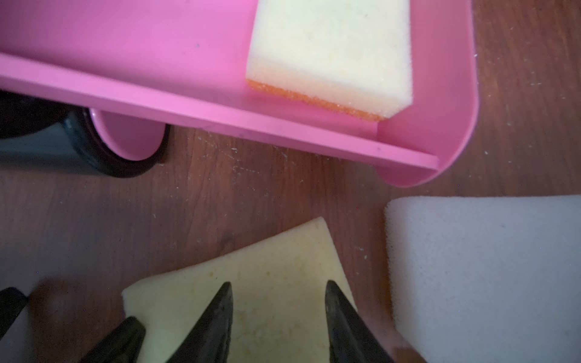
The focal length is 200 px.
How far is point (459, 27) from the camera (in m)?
0.074
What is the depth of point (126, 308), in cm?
11.2
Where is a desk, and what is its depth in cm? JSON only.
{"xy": [220, 194], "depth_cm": 13.4}
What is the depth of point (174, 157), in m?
0.140
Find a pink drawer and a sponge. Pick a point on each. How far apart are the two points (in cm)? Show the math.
Pink drawer: pixel (126, 47), depth ≈ 8.3 cm
Sponge: pixel (329, 53), depth ≈ 8.4 cm
Offset across the image ≈ 8.3 cm
Depth offset = 8.4 - 8.3 = 0.1 cm
Total distance = √(offset across the image² + depth offset²) = √(8.3² + 0.1²) = 8.3 cm
